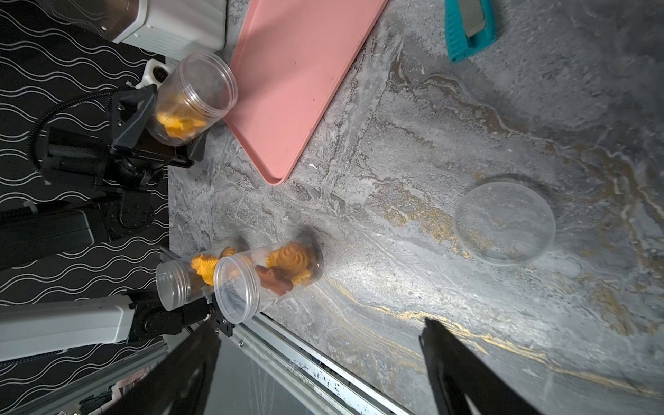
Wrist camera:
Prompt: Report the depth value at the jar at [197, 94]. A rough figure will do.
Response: Estimated at 10 inches.

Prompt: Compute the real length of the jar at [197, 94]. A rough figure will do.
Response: I'd say 5 inches.

